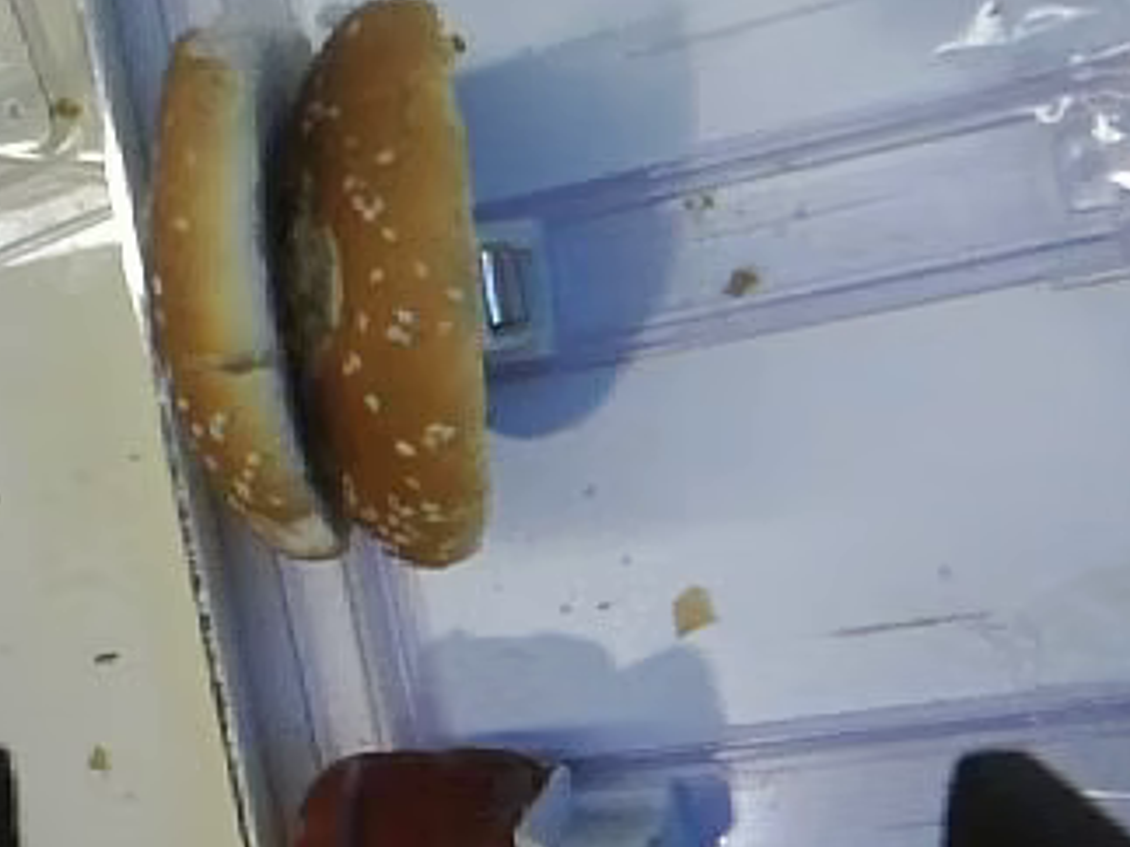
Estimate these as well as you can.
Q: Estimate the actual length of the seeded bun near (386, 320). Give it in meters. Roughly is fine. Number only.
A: 0.09
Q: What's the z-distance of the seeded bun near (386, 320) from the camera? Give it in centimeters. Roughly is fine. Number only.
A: 24
